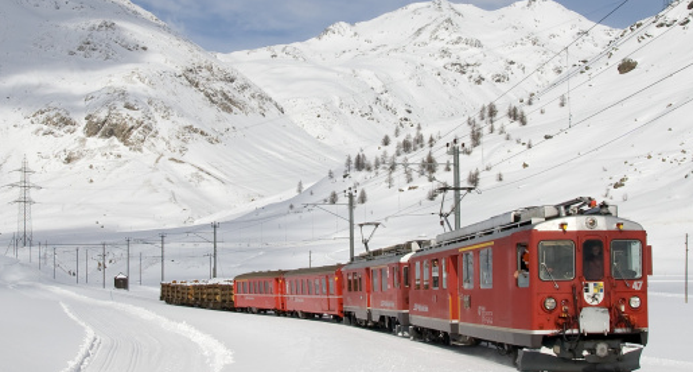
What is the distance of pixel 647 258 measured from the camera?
1826cm

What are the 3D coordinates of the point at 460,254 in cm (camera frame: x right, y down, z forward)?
(305, 181, 2248)

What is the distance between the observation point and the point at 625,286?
17891 millimetres

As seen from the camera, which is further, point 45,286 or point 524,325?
point 45,286

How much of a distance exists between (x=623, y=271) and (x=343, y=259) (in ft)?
193

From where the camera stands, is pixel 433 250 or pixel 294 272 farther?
pixel 294 272

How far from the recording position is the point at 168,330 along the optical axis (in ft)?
118

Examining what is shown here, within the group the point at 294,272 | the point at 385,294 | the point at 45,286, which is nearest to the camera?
the point at 385,294

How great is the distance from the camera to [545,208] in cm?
1824

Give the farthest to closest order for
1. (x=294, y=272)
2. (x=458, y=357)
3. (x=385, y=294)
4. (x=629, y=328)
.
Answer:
1. (x=294, y=272)
2. (x=385, y=294)
3. (x=458, y=357)
4. (x=629, y=328)

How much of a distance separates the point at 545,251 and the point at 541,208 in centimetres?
108

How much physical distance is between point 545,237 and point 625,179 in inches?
2145

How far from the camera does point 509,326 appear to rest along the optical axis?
18.5m

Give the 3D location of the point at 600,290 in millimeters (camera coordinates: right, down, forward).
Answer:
(5286, 2159, 17735)

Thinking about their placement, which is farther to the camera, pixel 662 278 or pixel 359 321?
pixel 662 278

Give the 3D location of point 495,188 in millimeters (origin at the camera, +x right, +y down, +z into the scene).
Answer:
(14035, 144, 79047)

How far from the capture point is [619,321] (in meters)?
17.6

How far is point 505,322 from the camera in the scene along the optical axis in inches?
741

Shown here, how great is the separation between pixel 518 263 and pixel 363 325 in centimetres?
1878

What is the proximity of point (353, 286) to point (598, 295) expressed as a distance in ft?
67.7

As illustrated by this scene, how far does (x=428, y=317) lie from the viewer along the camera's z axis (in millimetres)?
25863

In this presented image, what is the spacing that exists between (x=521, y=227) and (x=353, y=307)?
19.9 meters

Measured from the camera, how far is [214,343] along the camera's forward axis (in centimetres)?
2992
